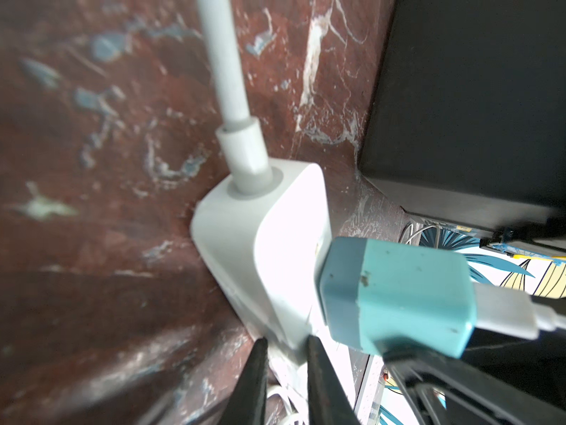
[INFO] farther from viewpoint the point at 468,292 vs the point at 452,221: The point at 452,221.
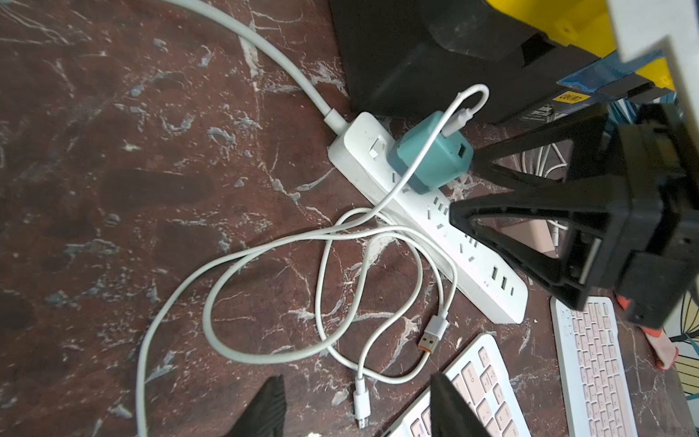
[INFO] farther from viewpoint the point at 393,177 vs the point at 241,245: The point at 393,177.
